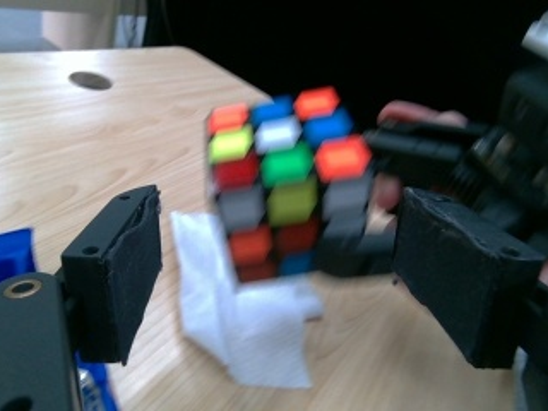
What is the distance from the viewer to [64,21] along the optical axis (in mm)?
1803

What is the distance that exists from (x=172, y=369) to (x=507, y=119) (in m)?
0.215

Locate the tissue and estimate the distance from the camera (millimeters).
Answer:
[250,331], 244 millimeters

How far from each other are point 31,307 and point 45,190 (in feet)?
0.821

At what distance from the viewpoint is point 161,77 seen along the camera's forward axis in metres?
0.511

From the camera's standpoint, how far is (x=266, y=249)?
149mm

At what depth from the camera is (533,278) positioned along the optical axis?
0.070 m

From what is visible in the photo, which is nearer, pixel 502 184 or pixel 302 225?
pixel 302 225

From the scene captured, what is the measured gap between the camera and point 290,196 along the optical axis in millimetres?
139

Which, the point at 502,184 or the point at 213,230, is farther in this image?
the point at 213,230

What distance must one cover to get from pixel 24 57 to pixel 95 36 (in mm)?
1578

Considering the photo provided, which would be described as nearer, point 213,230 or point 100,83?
point 213,230

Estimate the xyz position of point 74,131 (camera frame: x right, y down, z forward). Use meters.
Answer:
(-0.192, -0.072, 0.340)

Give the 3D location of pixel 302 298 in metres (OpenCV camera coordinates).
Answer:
(0.021, 0.071, 0.284)

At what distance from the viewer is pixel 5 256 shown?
171mm

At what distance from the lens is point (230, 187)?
0.462 ft

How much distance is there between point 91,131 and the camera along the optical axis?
1.151ft

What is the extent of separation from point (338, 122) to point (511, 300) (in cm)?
9.6
